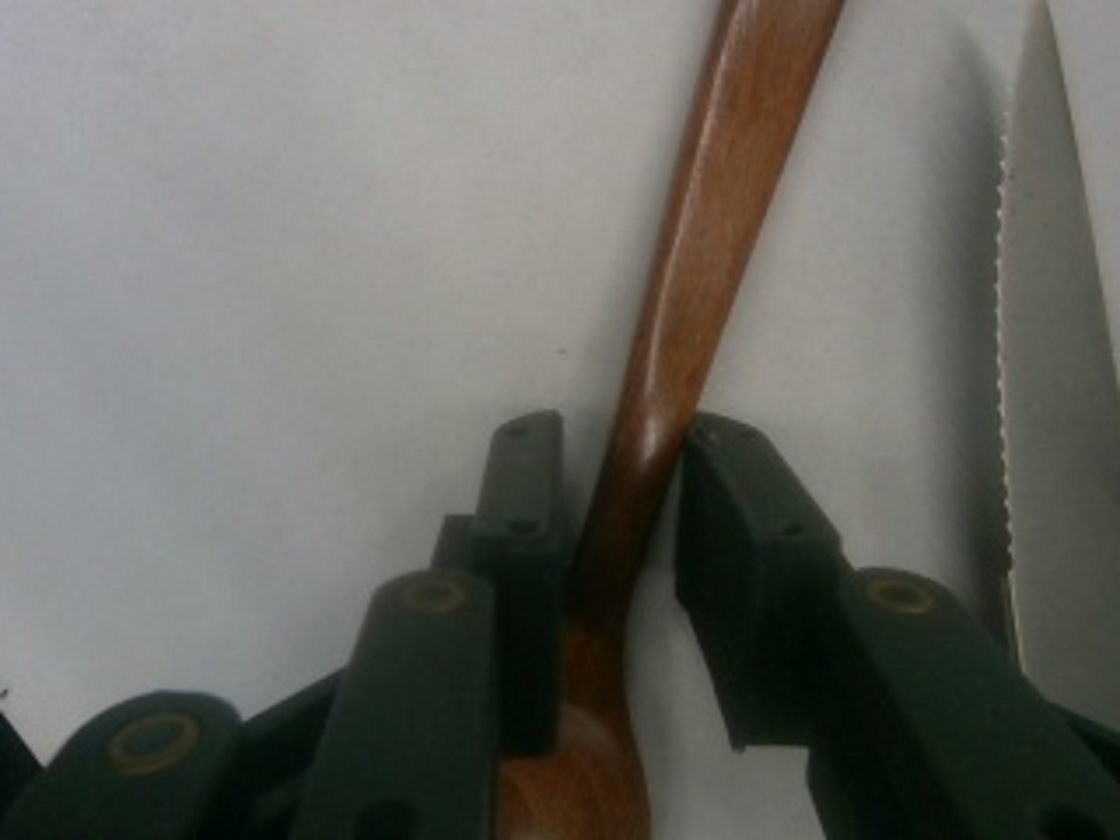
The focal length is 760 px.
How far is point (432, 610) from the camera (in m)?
0.07
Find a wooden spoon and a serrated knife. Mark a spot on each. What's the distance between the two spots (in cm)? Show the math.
Wooden spoon: pixel (687, 330), depth ~ 10.1 cm
Serrated knife: pixel (1058, 456), depth ~ 10.5 cm
Difference in the image plane ~ 5.5 cm
Depth difference = 10.5 - 10.1 = 0.4 cm
Total distance = sqrt(difference in the image plane**2 + depth difference**2) = sqrt(5.5**2 + 0.4**2) = 5.5 cm
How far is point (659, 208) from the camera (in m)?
0.11
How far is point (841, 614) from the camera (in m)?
0.07
